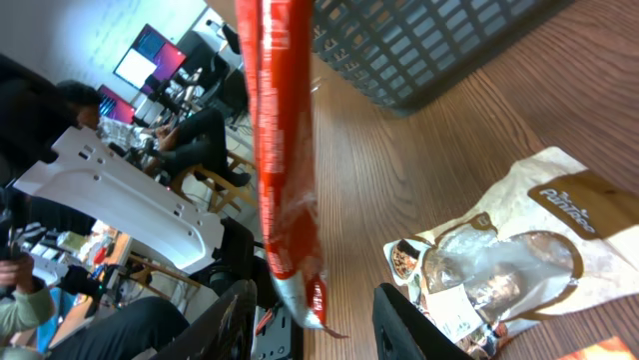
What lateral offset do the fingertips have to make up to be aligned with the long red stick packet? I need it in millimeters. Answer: Left 10 millimeters
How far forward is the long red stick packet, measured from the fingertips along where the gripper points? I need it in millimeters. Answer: Around 16 millimeters
